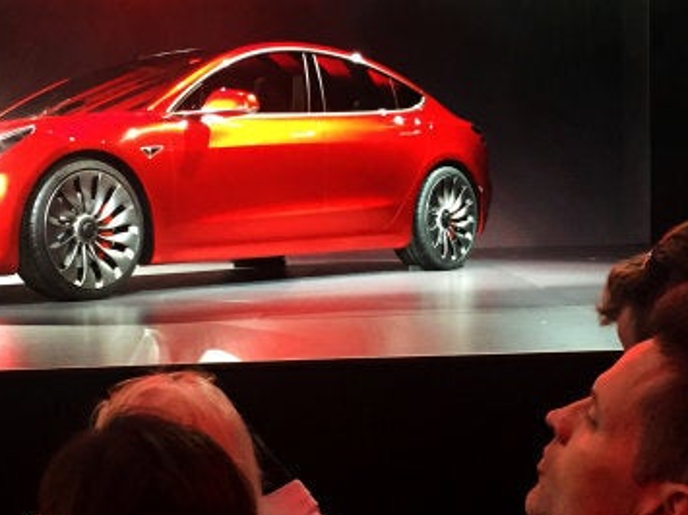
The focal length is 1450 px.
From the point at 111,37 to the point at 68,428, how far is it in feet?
17.2

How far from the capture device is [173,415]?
178cm

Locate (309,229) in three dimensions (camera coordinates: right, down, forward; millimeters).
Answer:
(-146, -117, 6032)

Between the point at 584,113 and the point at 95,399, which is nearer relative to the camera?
the point at 95,399

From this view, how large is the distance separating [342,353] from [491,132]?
5.52 metres

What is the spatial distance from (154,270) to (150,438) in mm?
5819

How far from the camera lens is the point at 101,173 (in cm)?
524

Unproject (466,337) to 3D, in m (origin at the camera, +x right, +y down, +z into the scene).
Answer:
(0.30, 0.20, 3.54)

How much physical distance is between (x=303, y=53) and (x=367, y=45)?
6.85 ft

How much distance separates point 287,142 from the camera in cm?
595

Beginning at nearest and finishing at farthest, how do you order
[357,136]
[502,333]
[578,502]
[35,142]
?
[578,502]
[502,333]
[35,142]
[357,136]

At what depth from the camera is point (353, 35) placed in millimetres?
8266

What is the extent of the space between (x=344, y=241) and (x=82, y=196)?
142cm

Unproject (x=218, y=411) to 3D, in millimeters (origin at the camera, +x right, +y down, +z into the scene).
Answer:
(-156, 192, 1791)

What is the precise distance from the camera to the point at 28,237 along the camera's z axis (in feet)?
16.4

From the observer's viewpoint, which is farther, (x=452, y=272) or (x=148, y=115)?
(x=452, y=272)

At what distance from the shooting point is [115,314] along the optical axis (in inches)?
180

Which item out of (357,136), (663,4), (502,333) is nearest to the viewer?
(502,333)

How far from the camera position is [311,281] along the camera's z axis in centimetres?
608

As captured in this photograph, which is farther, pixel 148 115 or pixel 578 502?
pixel 148 115

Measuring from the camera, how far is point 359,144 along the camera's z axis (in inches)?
248

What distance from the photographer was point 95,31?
26.0 ft

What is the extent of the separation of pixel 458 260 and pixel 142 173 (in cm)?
192
